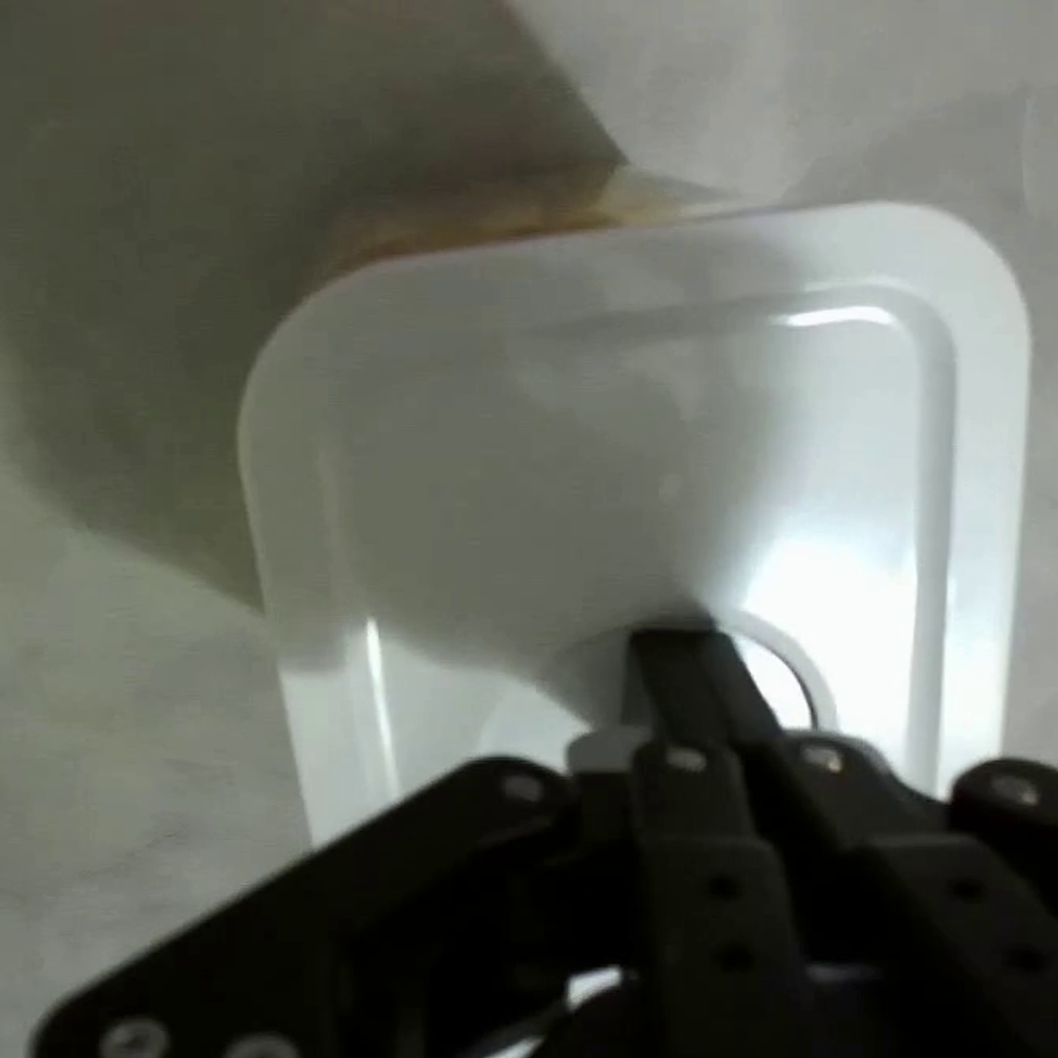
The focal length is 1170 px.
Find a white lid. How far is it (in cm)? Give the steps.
Pixel: (562, 430)
Opposite edges: (254, 537), (1022, 490)
Span in pixels = sqrt((1022 - 254)^2 + (537 - 490)^2) = 769 px
Actual span: about 10.7 cm
Depth = focal length * actual span / span in pixels = 1170 * 10.7 / 769 = 16.3 cm
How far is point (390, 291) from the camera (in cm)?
14.9
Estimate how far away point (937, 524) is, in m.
0.164
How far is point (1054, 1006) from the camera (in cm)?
8.3
